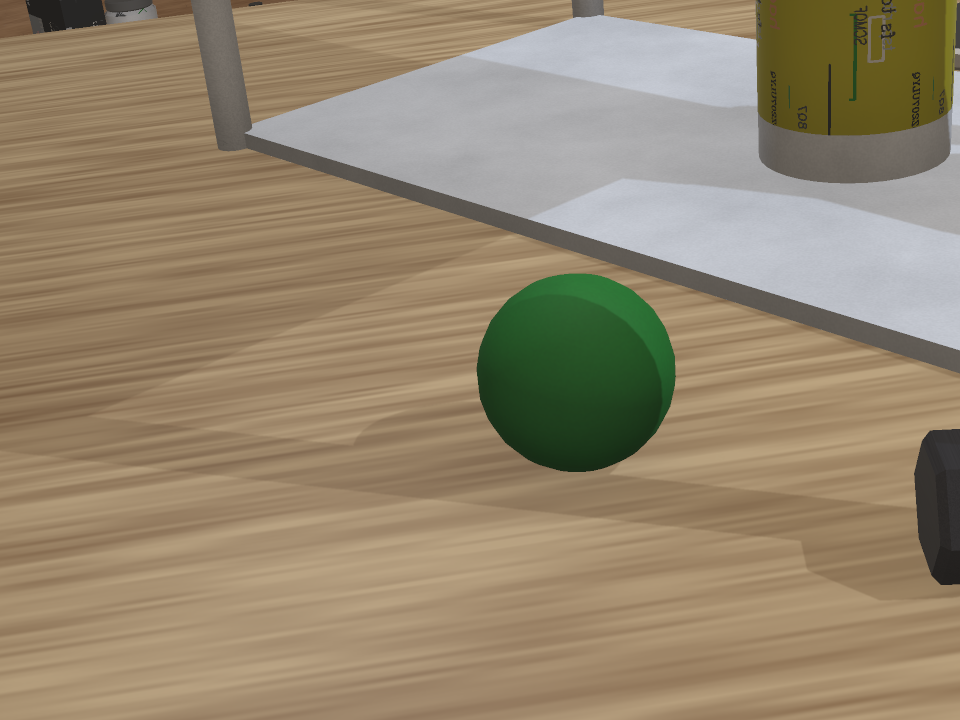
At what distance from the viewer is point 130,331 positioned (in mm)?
424

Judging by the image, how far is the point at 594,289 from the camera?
1.030 feet

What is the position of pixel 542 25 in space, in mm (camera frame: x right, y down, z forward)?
(28, -152, 686)

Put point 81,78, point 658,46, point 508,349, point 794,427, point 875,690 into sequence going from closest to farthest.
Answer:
1. point 875,690
2. point 508,349
3. point 794,427
4. point 658,46
5. point 81,78

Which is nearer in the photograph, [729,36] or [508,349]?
[508,349]

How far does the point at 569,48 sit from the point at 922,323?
29.3 centimetres

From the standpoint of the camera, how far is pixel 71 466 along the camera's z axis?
356 millimetres

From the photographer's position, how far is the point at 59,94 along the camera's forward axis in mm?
662

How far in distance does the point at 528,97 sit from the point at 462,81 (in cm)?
4.0

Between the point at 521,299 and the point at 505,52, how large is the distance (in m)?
0.331

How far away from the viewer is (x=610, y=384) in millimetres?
306

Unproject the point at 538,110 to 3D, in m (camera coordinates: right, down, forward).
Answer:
(0.021, -0.091, 0.551)

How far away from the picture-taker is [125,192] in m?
0.533

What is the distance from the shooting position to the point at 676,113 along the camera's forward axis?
0.532 metres

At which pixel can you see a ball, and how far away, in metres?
[576, 372], 0.305 metres

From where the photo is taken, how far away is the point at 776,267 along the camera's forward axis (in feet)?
1.325

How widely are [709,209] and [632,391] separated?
0.498ft
